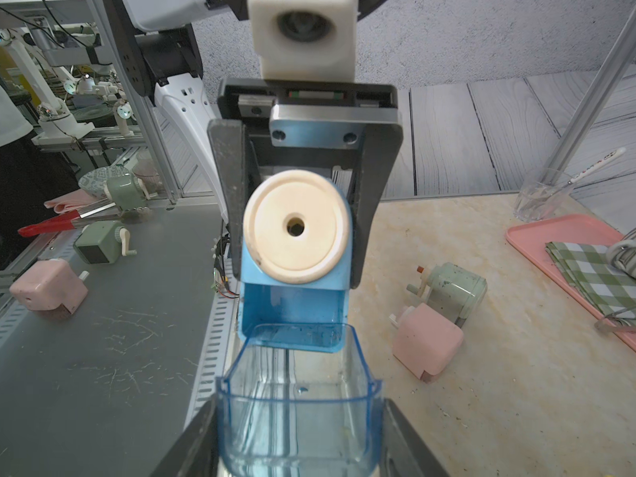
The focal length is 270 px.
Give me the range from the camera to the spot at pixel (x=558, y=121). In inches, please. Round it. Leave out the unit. 27
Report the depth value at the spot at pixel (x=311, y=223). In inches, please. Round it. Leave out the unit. 5
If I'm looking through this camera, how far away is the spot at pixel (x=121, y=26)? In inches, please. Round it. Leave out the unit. 11
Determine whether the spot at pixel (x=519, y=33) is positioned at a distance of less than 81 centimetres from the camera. Yes.
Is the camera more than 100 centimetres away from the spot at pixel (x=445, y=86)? No.
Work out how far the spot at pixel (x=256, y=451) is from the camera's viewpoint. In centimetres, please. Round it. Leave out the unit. 8
